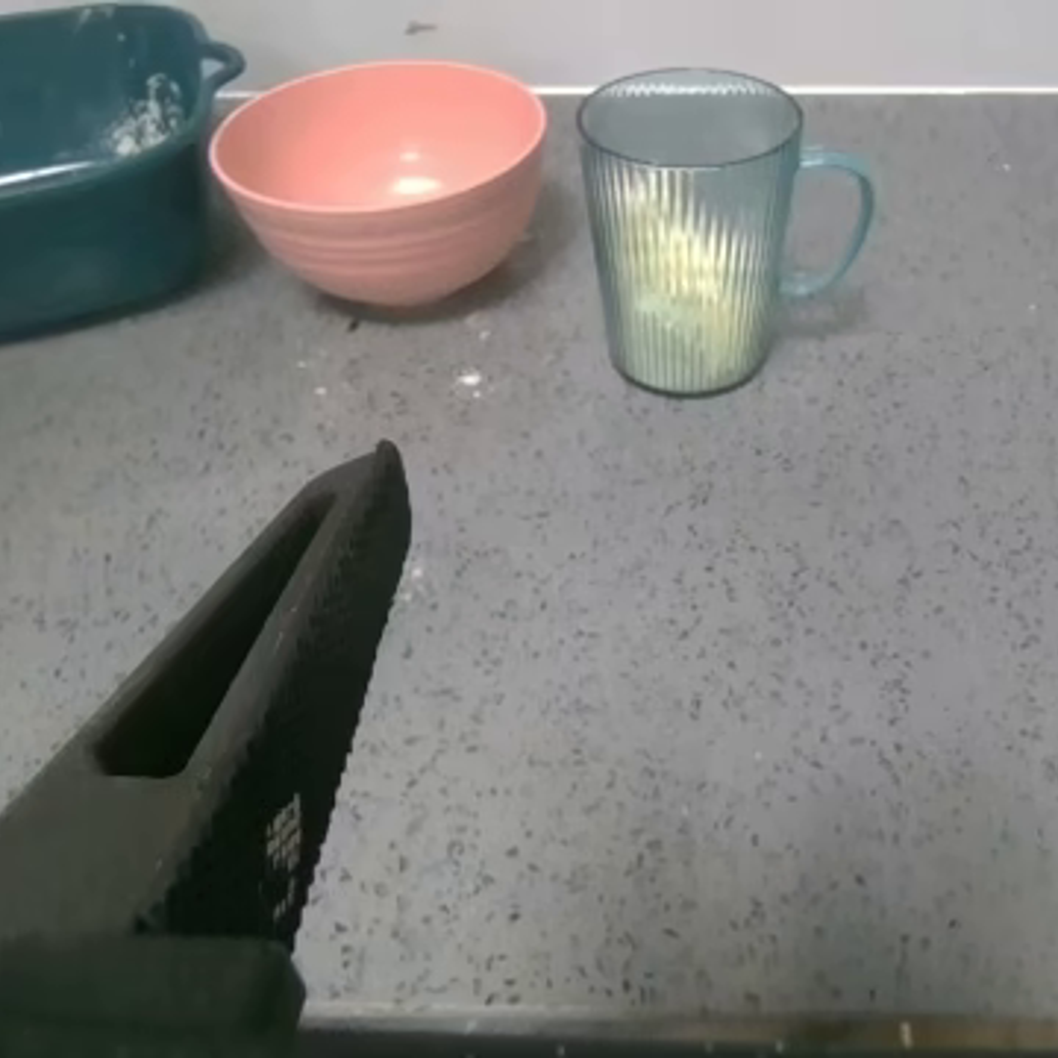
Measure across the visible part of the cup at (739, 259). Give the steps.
Actual span ≈ 12.2 cm
Endpoints: (711, 71), (756, 370)
Span in the image = √((756 - 711)² + (370 - 71)²) = 302 px
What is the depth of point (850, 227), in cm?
50.5
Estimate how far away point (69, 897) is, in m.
0.062
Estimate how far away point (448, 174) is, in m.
0.497
